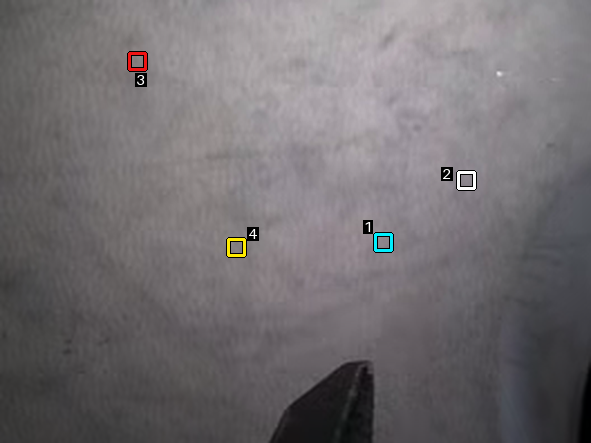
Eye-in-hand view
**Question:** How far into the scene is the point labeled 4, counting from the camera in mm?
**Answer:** 121

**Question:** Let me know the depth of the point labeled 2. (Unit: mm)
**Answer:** 124

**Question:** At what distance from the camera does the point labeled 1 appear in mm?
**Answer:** 123

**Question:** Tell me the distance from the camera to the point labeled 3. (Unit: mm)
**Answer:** 118

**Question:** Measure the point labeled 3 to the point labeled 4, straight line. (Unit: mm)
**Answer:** 27

